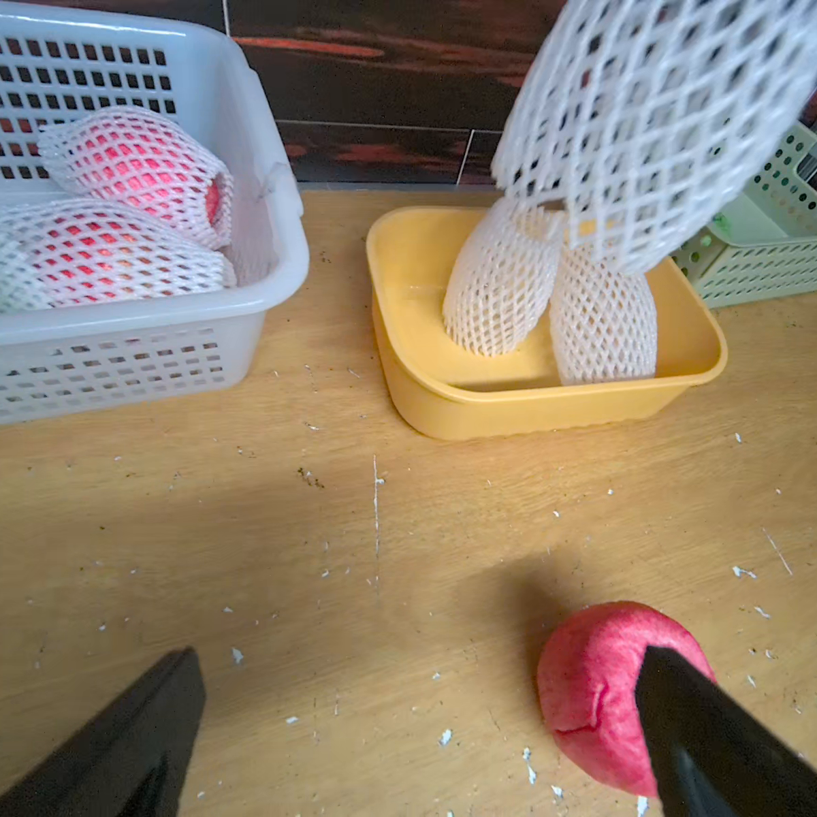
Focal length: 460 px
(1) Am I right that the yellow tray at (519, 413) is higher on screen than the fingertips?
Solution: Yes.
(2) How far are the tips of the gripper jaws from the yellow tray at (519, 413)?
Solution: Roughly 8.0 in.
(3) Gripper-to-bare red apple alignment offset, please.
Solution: 3.0 in right, 3.5 in down.
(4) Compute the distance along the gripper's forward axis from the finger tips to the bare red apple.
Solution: Roughly 2.1 in.
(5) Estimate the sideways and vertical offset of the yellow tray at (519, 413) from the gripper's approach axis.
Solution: 2.6 in right, 1.5 in down.
